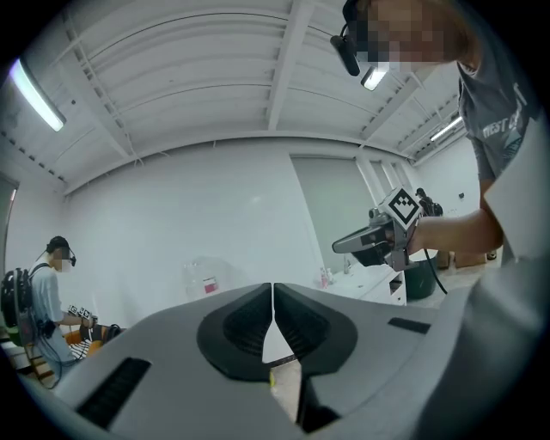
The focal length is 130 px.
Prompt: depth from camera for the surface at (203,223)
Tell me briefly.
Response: The surface at (203,223) sits about 1.15 m away.

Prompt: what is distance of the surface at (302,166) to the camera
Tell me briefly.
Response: I'd say 1.82 m.

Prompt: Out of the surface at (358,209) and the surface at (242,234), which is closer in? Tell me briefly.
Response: I'd say the surface at (242,234).

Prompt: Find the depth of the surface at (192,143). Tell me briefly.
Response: Looks like 1.22 m.

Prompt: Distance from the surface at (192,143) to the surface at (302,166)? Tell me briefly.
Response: Approximately 1.51 m.

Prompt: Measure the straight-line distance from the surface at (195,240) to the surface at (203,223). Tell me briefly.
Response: Just about 0.17 m.

